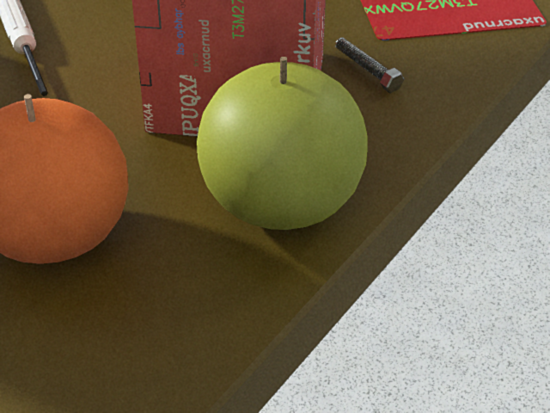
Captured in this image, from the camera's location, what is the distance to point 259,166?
363 millimetres

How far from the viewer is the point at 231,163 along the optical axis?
1.203 ft

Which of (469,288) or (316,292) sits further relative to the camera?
(469,288)

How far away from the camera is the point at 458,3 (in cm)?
52.2

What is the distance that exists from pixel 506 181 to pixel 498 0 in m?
1.137

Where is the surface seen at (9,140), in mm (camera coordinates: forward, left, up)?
(354, 91, 22)

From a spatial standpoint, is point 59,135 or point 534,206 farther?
point 534,206

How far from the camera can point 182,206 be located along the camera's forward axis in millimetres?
411

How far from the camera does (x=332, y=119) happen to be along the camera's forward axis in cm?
36.7

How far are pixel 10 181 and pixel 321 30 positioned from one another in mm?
168

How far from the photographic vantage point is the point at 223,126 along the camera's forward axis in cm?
36.9

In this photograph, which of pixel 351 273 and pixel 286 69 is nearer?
pixel 286 69

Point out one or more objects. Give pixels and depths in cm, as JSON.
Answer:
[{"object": "bolt", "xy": [372, 66], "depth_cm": 47.1}]

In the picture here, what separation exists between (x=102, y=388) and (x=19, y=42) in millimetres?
202

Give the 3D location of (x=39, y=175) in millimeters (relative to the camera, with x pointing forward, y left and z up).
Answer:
(349, 80, 10)

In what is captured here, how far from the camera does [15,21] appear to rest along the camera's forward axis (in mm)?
489

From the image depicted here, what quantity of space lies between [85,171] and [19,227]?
0.029 metres

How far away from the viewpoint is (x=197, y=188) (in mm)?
419
